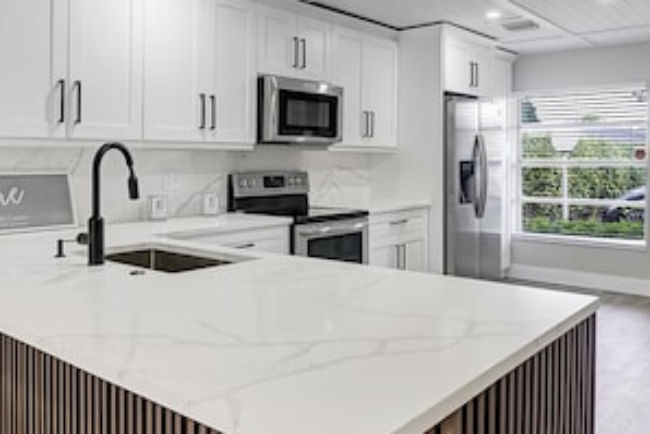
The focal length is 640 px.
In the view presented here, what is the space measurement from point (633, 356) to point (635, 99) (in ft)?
9.26

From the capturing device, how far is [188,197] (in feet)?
13.1

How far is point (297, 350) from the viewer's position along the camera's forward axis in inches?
48.7

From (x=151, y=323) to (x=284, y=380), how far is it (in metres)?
0.46

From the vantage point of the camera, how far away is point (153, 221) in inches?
147

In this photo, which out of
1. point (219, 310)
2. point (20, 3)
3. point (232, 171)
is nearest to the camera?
point (219, 310)

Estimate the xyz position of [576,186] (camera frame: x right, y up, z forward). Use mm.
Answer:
(2512, 326, 6356)

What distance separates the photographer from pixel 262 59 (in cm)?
400

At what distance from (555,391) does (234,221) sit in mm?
2337

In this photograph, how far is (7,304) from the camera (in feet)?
5.28

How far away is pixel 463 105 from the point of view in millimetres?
5158

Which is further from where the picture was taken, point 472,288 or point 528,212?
point 528,212

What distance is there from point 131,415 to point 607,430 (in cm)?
243

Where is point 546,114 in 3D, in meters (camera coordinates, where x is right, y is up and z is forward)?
(2.28, 1.07, 6.47)

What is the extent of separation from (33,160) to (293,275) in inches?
75.6

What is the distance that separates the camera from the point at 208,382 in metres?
1.06

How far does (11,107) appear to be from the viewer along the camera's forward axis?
9.18 ft

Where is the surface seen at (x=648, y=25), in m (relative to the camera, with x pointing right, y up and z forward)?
(2.61, 1.56, 5.00)

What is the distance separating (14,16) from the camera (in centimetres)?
277

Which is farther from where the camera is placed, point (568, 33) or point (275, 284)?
point (568, 33)

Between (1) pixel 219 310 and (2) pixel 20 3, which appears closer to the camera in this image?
(1) pixel 219 310

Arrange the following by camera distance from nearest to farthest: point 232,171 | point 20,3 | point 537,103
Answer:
1. point 20,3
2. point 232,171
3. point 537,103

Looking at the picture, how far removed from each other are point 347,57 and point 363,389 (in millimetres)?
3922
